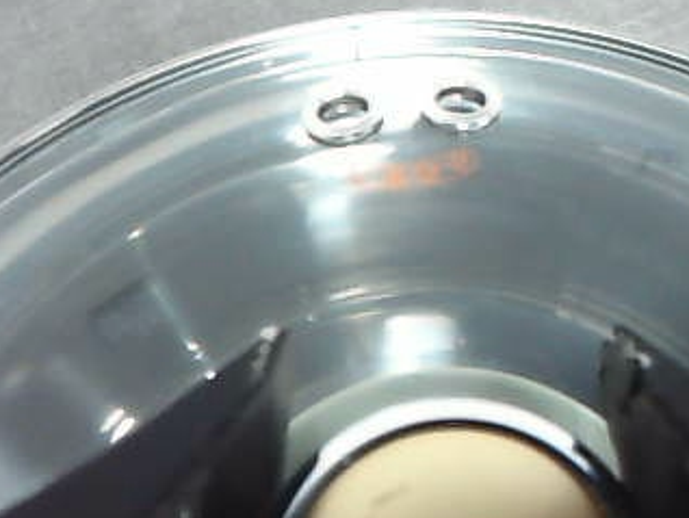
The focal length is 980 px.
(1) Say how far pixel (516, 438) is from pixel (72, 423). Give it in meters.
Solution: 0.085 meters.
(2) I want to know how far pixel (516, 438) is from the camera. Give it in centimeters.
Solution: 10.2 centimeters.
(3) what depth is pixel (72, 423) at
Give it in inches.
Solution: 6.4 inches.
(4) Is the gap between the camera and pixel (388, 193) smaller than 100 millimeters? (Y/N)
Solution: N.
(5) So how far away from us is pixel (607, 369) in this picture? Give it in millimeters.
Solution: 124 millimeters.
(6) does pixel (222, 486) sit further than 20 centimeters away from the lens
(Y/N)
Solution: N.
